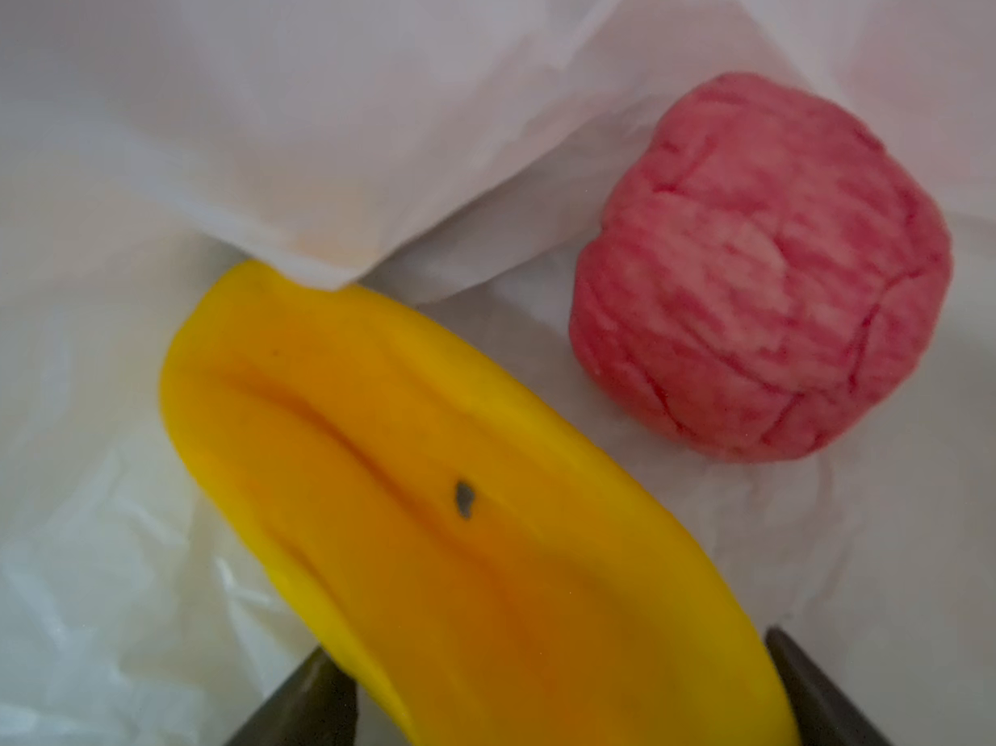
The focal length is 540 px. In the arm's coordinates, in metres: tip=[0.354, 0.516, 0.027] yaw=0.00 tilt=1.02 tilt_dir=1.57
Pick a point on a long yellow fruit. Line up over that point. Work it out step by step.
Long yellow fruit: at (466, 510)
Spot straight below the gripper: (559, 656)
Gap right in the picture ≈ -0.014 m
Gap up in the picture ≈ 0.017 m
Picture right, in the arm's axes = (cos(yaw), sin(yaw)) = (cos(0.00), sin(0.00)) = (1.000, 0.000)
Picture up, in the arm's axes = (-sin(yaw), cos(yaw)) = (0.000, 1.000)
Move = gap right × picture right + gap up × picture up = -0.014 × (1.000, 0.000) + 0.017 × (0.000, 1.000) = (-0.014, 0.017) m
New position = tip + move = (0.354, 0.516) + (-0.014, 0.017) = (0.340, 0.533) m
Distance to move = √((-0.014)² + 0.017²) = 0.022 m
Already lined up (within 0.02 m)? 0.022 ≥ 0.02, so no
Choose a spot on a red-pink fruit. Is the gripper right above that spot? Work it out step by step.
Red-pink fruit: at (760, 265)
Spot straight below the gripper: (559, 656)
Gap right in the picture ≈ 0.034 m
Gap up in the picture ≈ 0.051 m
Picture right, in the arm's axes = (cos(yaw), sin(yaw)) = (cos(0.00), sin(0.00)) = (1.000, 0.000)
Picture up, in the arm's axes = (-sin(yaw), cos(yaw)) = (0.000, 1.000)
Move = gap right × picture right + gap up × picture up = 0.034 × (1.000, 0.000) + 0.051 × (0.000, 1.000) = (0.034, 0.051) m
New position = tip + move = (0.354, 0.516) + (0.034, 0.051) = (0.388, 0.567) m
Distance to move = √(0.034² + 0.051²) = 0.061 m
Lined up (within 0.02 m)? 0.061 ≥ 0.02, so no
